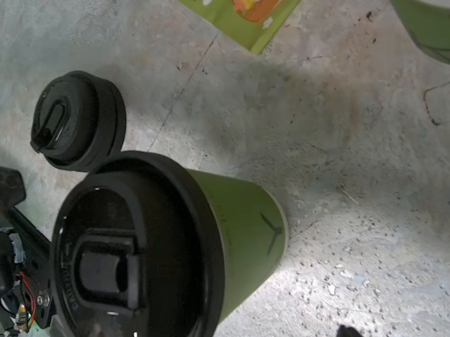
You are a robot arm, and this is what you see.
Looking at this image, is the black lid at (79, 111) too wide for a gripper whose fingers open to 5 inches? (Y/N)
N
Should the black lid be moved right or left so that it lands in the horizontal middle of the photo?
Right
